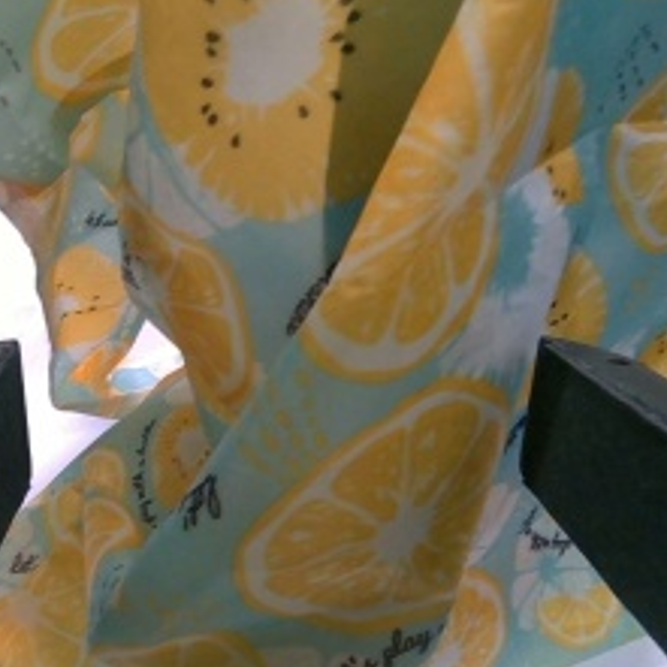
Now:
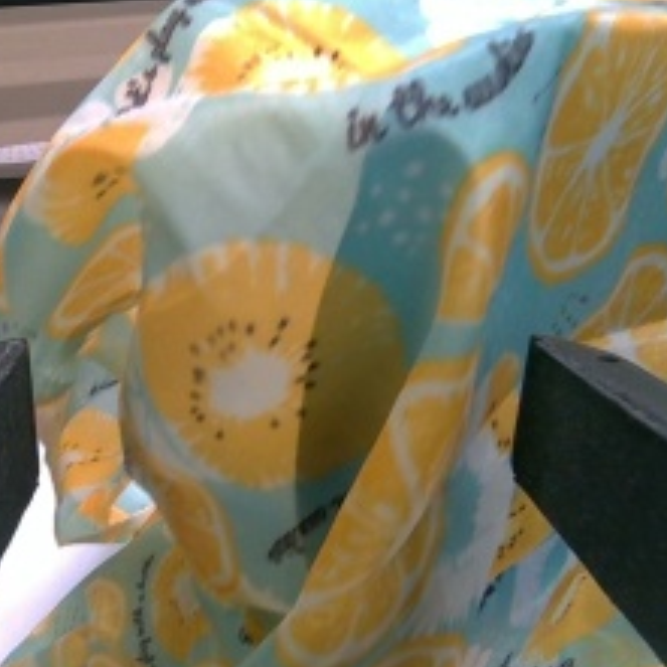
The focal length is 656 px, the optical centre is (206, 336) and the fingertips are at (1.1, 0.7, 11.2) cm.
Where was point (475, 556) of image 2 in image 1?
[529, 303]
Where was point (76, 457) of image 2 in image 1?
[72, 304]
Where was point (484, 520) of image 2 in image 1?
[539, 265]
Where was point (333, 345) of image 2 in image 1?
out of view
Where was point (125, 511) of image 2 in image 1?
[125, 388]
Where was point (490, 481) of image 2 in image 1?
[546, 225]
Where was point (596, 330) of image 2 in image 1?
[656, 109]
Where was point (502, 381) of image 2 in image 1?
[562, 115]
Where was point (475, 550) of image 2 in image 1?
[529, 296]
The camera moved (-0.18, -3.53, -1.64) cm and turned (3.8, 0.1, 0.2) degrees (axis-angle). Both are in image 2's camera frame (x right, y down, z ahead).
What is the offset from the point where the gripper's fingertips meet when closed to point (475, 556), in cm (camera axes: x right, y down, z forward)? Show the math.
Same point in image 1: (529, 303)
Lens distortion: small
Corrected for the turn = (529, 303) rotated by (-3.8, -0.1, -0.2) degrees = (527, 345)
Disparity in y = 345 - 556 = -211 px
Pixels from centre = 345 - 336 = 9 px
Depth = (focal length * move down - pixels from centre * move ahead) / disparity = (656 * (-3.53) - 9 * (-1.64)) / (-211) = (-2315.68 - (-14.76)) / (-211) = -2300.92 / (-211) = 10.9 cm
Right of the camera = (x - centre x) * depth / focal length = (475 - 206) * 10.9 / 656 = 4.5 cm
Down from the camera = (y - centre y) * depth / focal length = (556 - 336) * 10.9 / 656 = 3.7 cm
Offset = (right, down, depth) - fingertips = (4.5, 3.7, 10.9) - (1.1, 0.7, 11.2) = (3.4, 3.0, -0.3) cm
Would the fingertips close on that exact spot? no
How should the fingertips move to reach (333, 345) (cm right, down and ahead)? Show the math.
Same point in image 1: out of view, so can't triangulate
Estimated depth ~ 9.4 cm
Right of the camera = (x - centre x) * depth / focal length = (333 - 206) * 9.4 / 656 = 1.8 cm
Down from the camera = (y - centre y) * depth / focal length = (345 - 336) * 9.4 / 656 = 0.1 cm
Offset = (right, down, depth) - fingertips = (1.8, 0.1, 9.4) - (1.1, 0.7, 11.2) = (0.7, -0.6, -1.8) cm
Would the fingertips close on that exact spot? maybe
